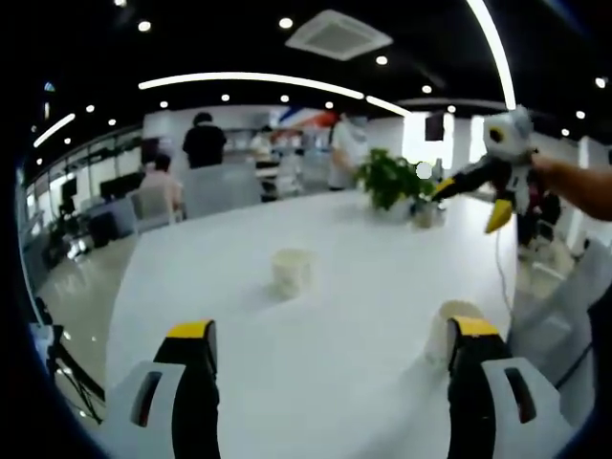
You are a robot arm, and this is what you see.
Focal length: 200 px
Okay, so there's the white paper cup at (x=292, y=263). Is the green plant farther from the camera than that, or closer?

Farther.

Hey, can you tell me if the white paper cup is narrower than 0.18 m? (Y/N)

Y.

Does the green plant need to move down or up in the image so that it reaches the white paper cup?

Down.

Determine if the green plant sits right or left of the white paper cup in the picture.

Right.

